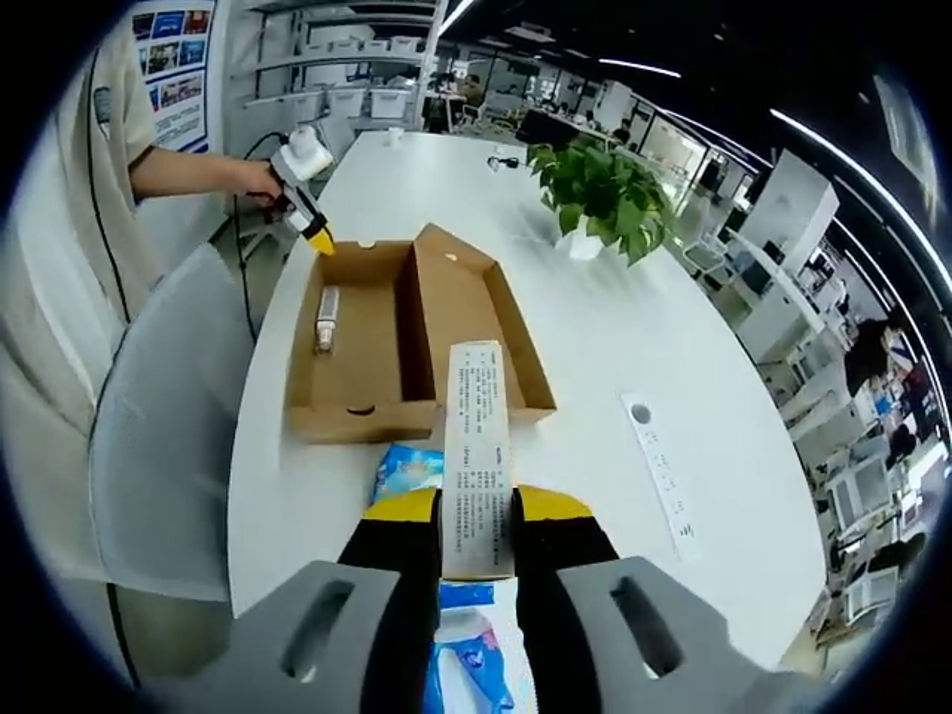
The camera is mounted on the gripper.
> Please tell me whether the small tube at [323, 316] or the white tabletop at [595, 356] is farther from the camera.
The white tabletop.
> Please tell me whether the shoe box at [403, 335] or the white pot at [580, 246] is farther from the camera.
The white pot.
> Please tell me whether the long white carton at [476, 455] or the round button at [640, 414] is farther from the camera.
The round button.
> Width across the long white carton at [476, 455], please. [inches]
Approximately 1.0 inches.
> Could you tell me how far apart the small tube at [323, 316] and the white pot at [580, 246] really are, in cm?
Approximately 59.4 centimetres.
